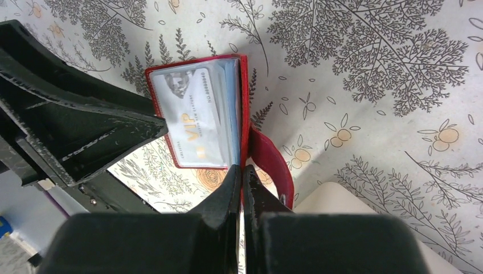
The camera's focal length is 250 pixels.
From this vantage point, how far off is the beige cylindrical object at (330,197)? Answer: ~0.176 meters
